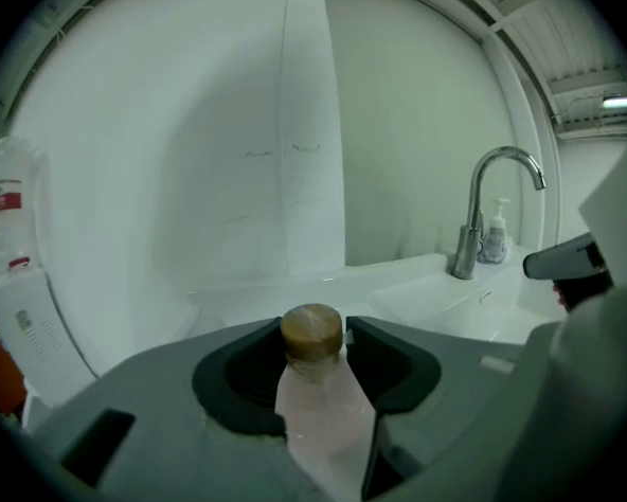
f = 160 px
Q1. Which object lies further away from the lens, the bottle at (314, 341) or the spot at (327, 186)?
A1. The spot at (327, 186) is deeper.

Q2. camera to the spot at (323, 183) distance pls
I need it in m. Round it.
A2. 0.23 m or so.

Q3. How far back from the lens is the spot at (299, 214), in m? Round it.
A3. Close to 0.23 m.

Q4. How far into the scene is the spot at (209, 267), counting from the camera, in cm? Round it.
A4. Looks like 23 cm.

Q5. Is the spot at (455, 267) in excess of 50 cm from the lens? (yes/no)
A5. No.

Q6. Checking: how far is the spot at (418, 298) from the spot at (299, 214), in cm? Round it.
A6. Best guess: 24 cm.

